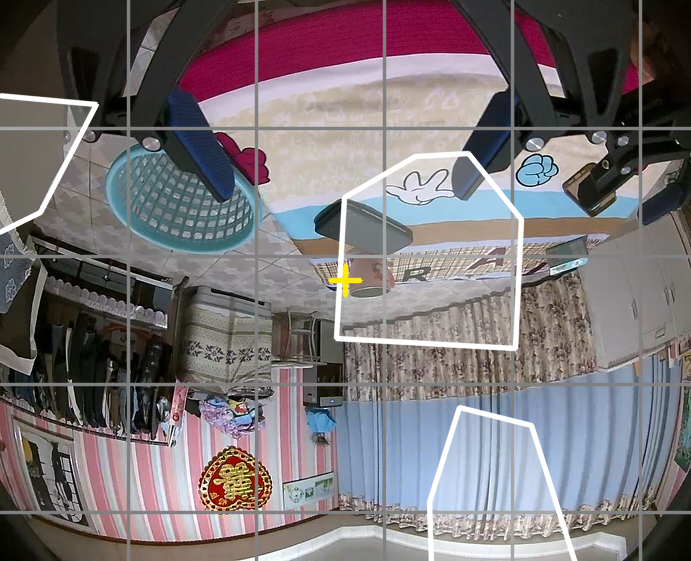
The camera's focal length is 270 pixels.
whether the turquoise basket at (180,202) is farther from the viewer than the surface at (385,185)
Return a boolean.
True
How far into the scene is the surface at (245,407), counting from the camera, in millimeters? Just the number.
1894
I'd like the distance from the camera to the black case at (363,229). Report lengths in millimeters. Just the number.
396
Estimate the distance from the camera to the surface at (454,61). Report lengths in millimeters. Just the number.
156
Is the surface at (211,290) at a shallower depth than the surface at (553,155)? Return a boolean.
False
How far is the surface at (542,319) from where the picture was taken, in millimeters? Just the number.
1894
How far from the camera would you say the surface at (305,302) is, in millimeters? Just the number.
2411
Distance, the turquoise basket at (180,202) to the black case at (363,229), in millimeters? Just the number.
347
